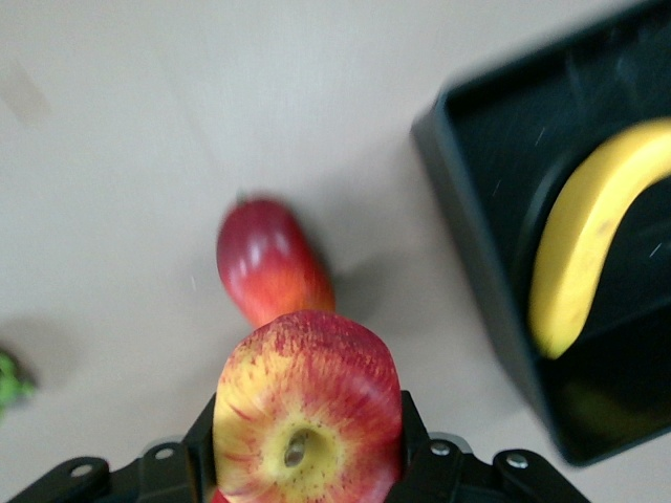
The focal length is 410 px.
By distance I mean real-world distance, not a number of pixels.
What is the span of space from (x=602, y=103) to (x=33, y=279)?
43.6cm

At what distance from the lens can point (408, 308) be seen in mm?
321

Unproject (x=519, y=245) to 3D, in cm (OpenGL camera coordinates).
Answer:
(14.1, 0.8, -31.6)

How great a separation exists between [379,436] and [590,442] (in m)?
0.213

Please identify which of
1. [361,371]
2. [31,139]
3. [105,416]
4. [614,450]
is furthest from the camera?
[105,416]

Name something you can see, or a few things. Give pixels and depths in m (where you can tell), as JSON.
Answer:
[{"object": "curved banana", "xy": [582, 252], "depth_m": 0.278}, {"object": "round red-and-yellow apple", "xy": [309, 403], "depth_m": 0.117}, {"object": "box", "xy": [472, 262]}]

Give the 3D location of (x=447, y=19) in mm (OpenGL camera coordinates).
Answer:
(74, 161, -275)

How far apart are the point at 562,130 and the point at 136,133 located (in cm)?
30.4

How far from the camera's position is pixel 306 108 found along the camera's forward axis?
0.923 ft

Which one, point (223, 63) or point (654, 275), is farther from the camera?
point (654, 275)

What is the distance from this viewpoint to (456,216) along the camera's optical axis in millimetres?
251

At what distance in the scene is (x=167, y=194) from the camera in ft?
0.944

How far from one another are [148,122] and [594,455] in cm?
36.0

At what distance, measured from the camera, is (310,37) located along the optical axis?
0.889 feet

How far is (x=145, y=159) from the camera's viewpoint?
281 mm

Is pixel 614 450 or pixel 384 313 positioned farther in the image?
pixel 384 313

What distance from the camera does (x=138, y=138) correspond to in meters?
0.278

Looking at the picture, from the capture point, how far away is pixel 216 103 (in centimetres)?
27.6
